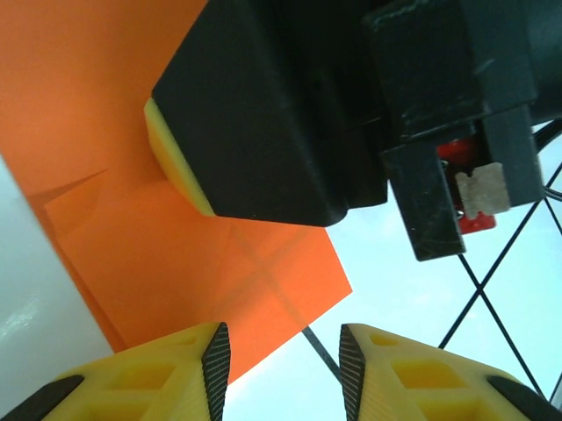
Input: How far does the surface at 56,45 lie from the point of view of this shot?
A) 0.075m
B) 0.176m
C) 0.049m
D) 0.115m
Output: D) 0.115m
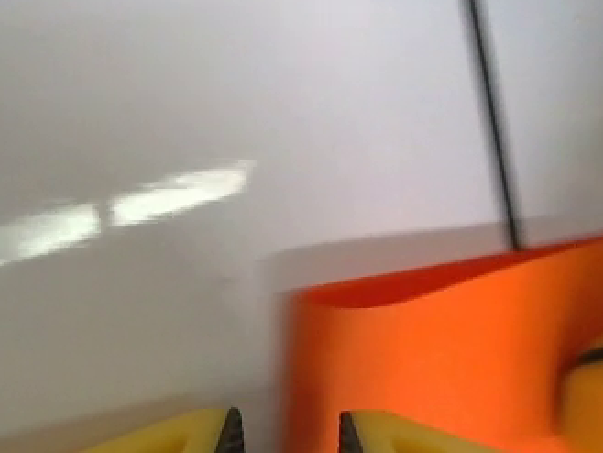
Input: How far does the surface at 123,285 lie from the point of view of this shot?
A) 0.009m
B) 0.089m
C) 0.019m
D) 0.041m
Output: B) 0.089m
